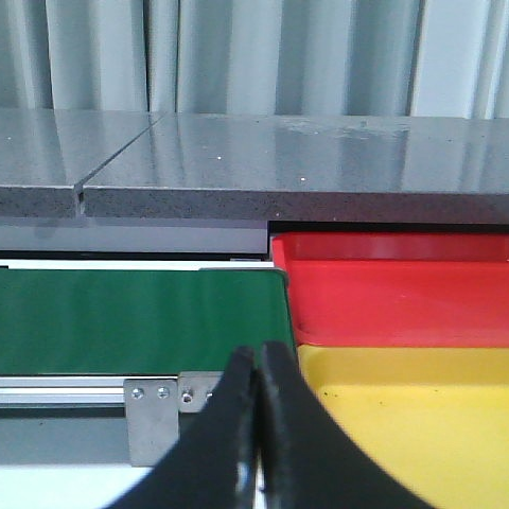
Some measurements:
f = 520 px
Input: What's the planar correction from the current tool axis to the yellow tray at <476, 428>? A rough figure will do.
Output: 15 cm right, 19 cm down
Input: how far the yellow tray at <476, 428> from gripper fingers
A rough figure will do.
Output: 32 cm
